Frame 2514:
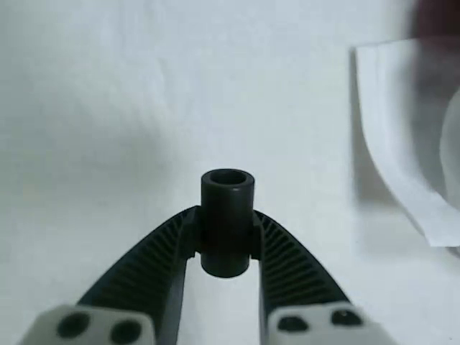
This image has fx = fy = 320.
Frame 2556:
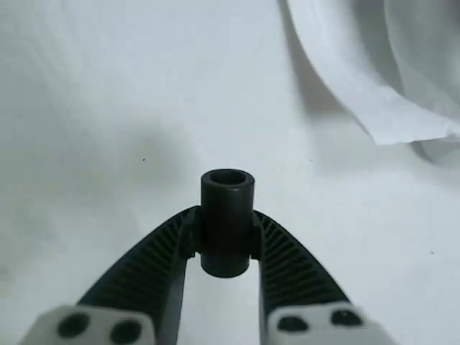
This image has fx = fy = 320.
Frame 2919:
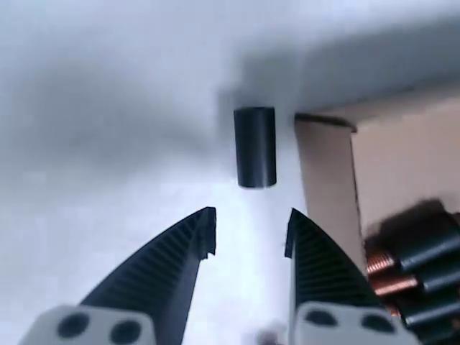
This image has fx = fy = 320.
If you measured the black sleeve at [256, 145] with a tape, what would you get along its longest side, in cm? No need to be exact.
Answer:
3cm
